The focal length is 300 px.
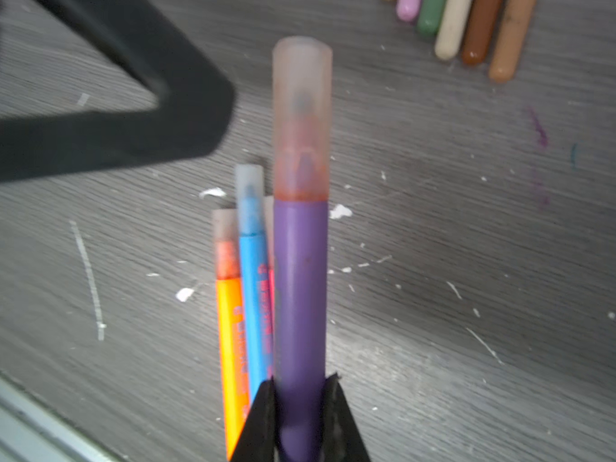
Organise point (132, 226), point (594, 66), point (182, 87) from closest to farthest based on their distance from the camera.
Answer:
point (182, 87) < point (594, 66) < point (132, 226)

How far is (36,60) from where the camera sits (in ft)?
0.67

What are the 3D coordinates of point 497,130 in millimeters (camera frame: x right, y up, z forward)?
(86, 43, 140)

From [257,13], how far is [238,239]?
117mm

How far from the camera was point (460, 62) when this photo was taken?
142mm

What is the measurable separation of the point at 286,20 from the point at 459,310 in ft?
0.54

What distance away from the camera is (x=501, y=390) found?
0.478 ft

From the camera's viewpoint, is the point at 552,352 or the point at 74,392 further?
the point at 74,392

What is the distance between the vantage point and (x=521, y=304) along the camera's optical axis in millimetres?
142

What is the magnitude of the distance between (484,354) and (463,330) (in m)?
0.01

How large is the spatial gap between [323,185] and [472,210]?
9.9 cm

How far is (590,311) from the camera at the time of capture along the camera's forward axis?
136 mm

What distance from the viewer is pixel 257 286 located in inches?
6.26

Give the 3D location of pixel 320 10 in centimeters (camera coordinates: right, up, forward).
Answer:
(0.6, 10.8, 15.6)

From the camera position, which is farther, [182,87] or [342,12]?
[342,12]

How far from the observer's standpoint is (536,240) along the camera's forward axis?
13.9 centimetres

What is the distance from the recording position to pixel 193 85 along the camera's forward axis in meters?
0.06
